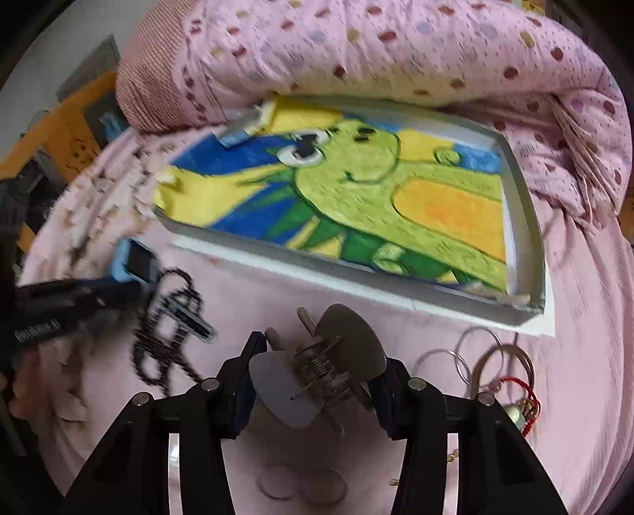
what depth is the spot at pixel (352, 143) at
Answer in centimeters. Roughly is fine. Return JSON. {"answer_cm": 25}
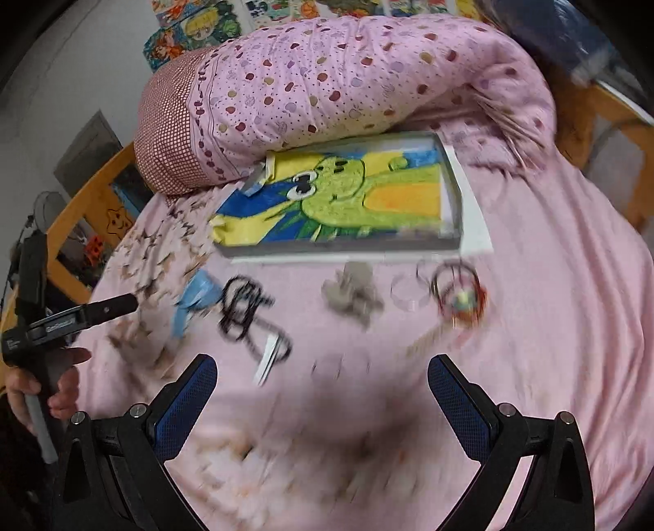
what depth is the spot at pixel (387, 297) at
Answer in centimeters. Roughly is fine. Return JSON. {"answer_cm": 26}
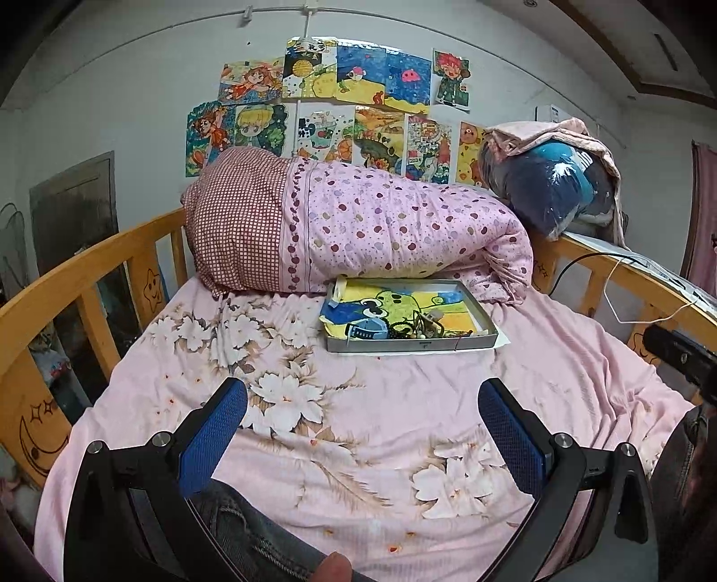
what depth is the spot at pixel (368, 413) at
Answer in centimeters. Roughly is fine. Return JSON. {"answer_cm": 36}
